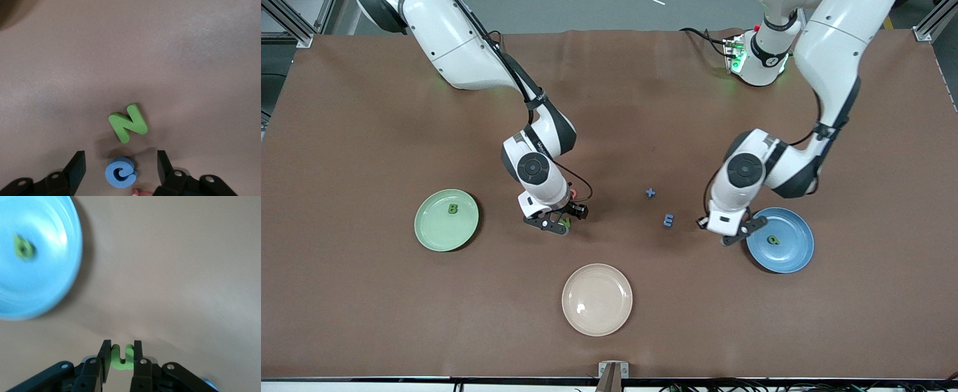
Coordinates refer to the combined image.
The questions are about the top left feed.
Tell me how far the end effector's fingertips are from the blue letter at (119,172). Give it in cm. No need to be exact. Roughly 2 centimeters.
